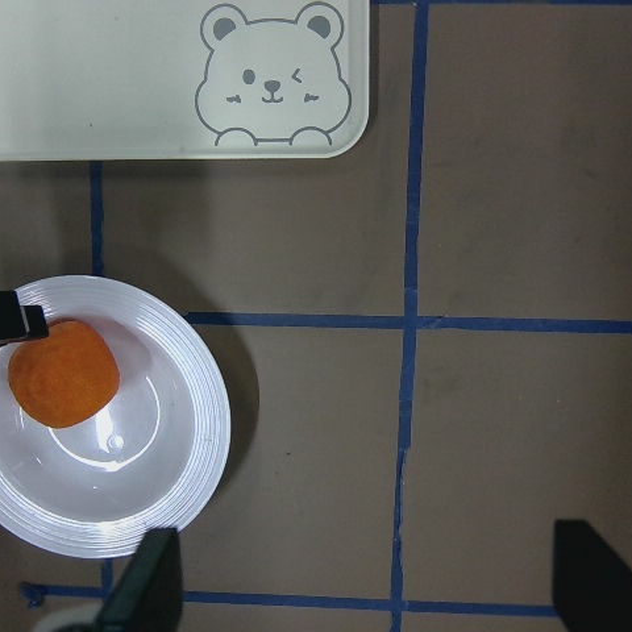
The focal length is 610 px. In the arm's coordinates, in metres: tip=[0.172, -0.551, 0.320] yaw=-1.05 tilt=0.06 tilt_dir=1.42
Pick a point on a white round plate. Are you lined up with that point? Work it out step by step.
White round plate: at (79, 490)
Spot straight below the gripper: (352, 357)
Offset right in the image: about -0.222 m
Offset up in the image: about -0.104 m
Image right, in the arm's axes = (cos(yaw), sin(yaw)) = (cos(-1.05), sin(-1.05)) = (0.498, -0.867)
Image up, in the arm's axes = (-sin(yaw), cos(yaw)) = (0.867, 0.498)
Move = offset right * image right + offset up * image up = -0.222 * (0.498, -0.867) + (-0.104) * (0.867, 0.498) = (-0.201, 0.141) m
New position = tip + move = (0.172, -0.551) + (-0.201, 0.141) = (-0.029, -0.410) m
Length of the move = sqrt((-0.201)^2 + 0.141^2) = 0.246 m
Lined up (within 0.02 m)? 0.246 >= 0.02, so no
